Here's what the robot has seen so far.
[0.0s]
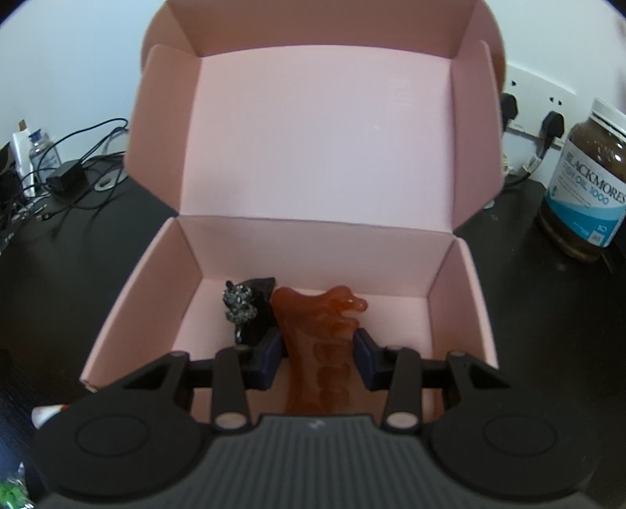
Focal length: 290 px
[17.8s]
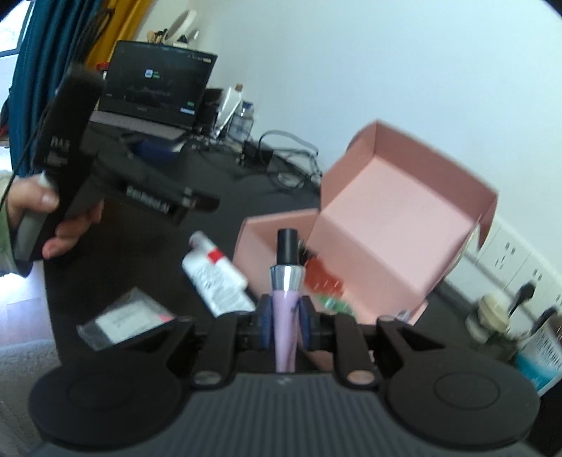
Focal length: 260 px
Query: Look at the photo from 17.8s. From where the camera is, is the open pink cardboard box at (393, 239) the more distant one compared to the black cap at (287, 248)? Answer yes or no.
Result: yes
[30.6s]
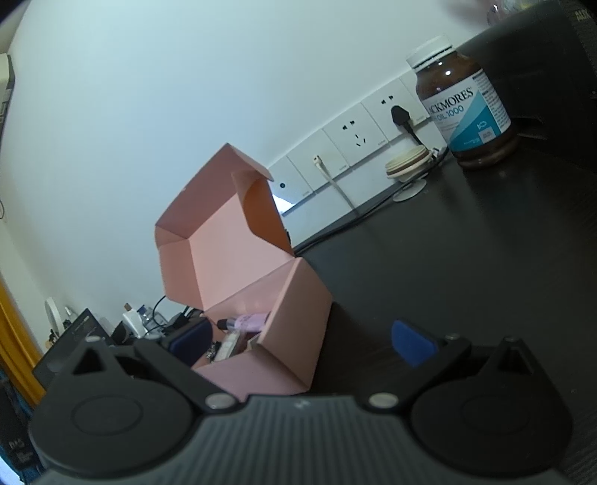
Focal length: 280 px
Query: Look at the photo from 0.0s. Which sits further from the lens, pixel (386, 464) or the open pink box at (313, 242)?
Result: the open pink box at (313, 242)
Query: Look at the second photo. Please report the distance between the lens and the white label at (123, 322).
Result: 166 mm
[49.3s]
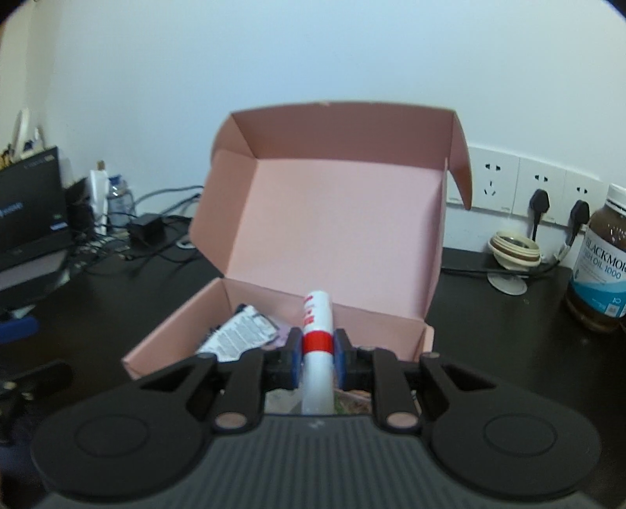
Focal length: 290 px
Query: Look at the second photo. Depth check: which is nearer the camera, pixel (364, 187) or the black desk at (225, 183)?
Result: pixel (364, 187)
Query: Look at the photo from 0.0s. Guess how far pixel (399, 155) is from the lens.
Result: 144 mm
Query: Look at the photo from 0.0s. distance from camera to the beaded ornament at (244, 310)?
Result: 146 mm
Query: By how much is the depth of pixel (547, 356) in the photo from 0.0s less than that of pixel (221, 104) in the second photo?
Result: 619 mm
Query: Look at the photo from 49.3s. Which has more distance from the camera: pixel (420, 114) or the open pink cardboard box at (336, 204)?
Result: the open pink cardboard box at (336, 204)
